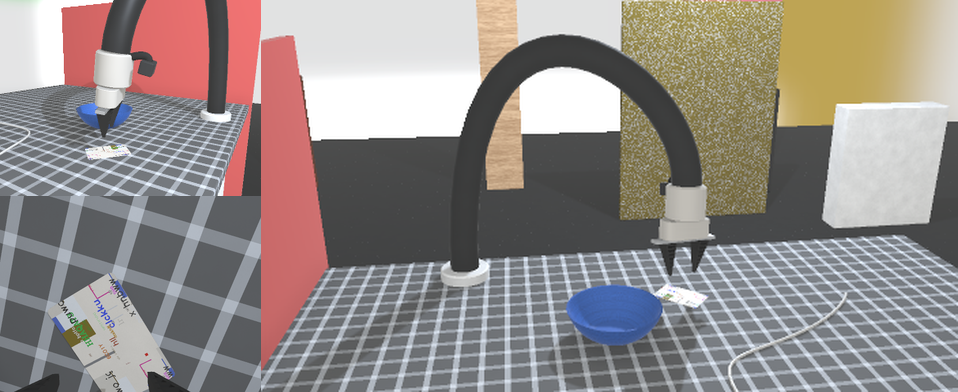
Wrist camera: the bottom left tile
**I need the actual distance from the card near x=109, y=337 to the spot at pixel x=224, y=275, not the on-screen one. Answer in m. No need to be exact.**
0.08 m.

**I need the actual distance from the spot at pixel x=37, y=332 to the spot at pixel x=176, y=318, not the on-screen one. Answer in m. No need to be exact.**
0.10 m.

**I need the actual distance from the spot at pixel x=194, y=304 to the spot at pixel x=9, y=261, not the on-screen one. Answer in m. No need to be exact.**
0.13 m.

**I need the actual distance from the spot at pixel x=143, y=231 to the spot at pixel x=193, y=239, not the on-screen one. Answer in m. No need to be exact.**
0.03 m.

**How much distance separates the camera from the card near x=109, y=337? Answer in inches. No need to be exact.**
7 in.

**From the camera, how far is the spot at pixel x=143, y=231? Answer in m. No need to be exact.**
0.16 m.

